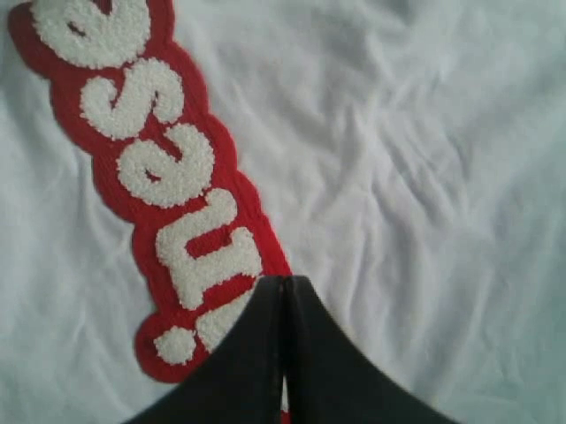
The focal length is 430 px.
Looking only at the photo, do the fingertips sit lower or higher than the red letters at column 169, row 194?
Lower.
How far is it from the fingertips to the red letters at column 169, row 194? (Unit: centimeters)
11.7 cm.
